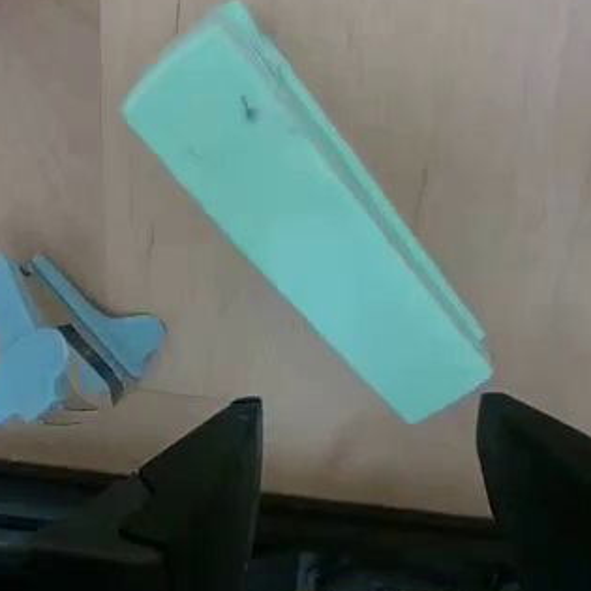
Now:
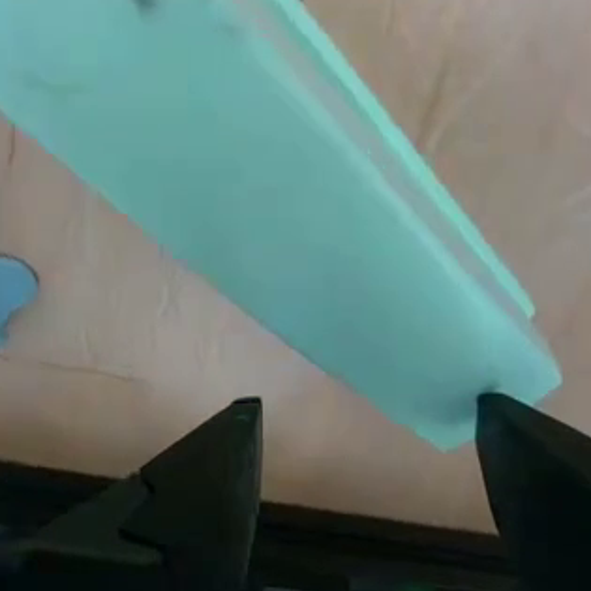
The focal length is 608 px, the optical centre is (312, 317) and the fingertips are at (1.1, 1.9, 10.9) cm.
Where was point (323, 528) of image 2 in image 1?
[380, 517]
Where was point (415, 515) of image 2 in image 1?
[460, 508]
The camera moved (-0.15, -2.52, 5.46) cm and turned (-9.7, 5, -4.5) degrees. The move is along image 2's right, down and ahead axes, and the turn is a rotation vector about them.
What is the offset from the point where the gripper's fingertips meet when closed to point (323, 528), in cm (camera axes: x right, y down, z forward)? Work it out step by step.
Match in image 1: (380, 517)
Lens distortion: small
Corrected for the turn = (380, 517) rotated by (9.7, -5, 4.5) degrees = (314, 410)
Parallax in y = 410 - 528 = -118 px
Pixels from centre = 410 - 317 = 93 px
Depth = (focal length * move down - pixels from centre * move ahead) / parallax = (608 * (-2.52) - 93 * 5.46) / (-118) = (-1532.16 - 507.78) / (-118) = -2039.94 / (-118) = 17.3 cm
Right of the camera = (x - centre x) * depth / focal length = (323 - 312) * 17.3 / 608 = 0.3 cm
Down from the camera = (y - centre y) * depth / focal length = (528 - 317) * 17.3 / 608 = 6.0 cm
From the fingertips = (right, down, depth) - fingertips = (0.3, 6.0, 17.3) - (1.1, 1.9, 10.9) = (-0.8, 4.1, 6.4) cm
If I closed now, would that point be between the fingertips? no
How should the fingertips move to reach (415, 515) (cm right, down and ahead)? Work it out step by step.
Match in image 1: (460, 508)
Lens distortion: small
Corrected for the turn = (460, 508) rotated by (9.7, -5, 4.5) degrees = (390, 406)
Parallax in y = 406 - 515 = -109 px
Pixels from centre = 406 - 317 = 89 px
Depth = (focal length * move down - pixels from centre * move ahead) / parallax = (608 * (-2.52) - 89 * 5.46) / (-109) = (-1532.16 - 485.94) / (-109) = -2018.1 / (-109) = 18.5 cm
Right of the camera = (x - centre x) * depth / focal length = (415 - 312) * 18.5 / 608 = 3.1 cm
Down from the camera = (y - centre y) * depth / focal length = (515 - 317) * 18.5 / 608 = 6.0 cm
From the fingertips = (right, down, depth) - fingertips = (3.1, 6.0, 18.5) - (1.1, 1.9, 10.9) = (2.0, 4.1, 7.6) cm
If I closed now, would that point be between the fingertips? no
